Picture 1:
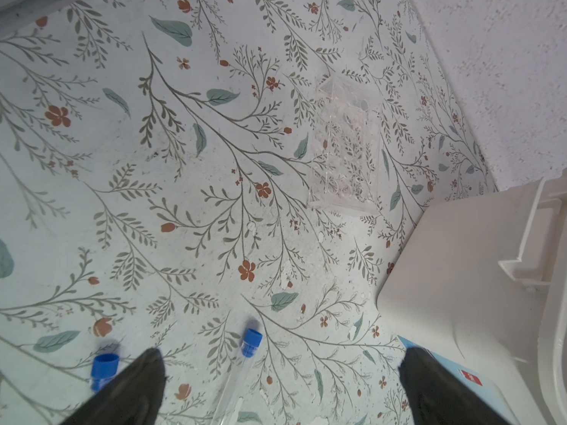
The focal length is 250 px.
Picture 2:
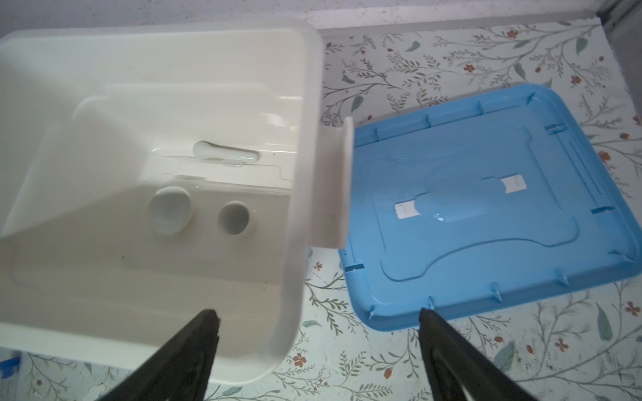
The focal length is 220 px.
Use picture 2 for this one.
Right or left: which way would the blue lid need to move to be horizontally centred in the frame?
Left.

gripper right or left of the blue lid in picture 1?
Right.

